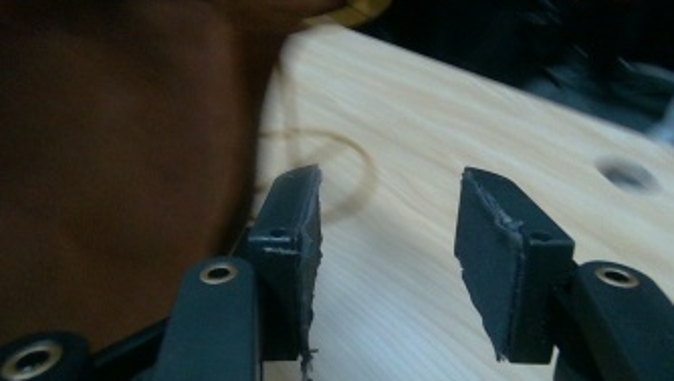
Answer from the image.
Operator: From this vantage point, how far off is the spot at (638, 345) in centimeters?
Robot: Approx. 5.3 cm.
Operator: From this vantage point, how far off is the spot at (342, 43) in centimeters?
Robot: Approx. 74.9 cm.
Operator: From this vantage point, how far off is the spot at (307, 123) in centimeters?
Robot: Approx. 54.0 cm.
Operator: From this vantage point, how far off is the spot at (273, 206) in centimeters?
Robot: Approx. 8.3 cm.
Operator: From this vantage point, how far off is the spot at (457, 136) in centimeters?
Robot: Approx. 50.5 cm.
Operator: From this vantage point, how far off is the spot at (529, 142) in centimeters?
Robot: Approx. 48.8 cm.
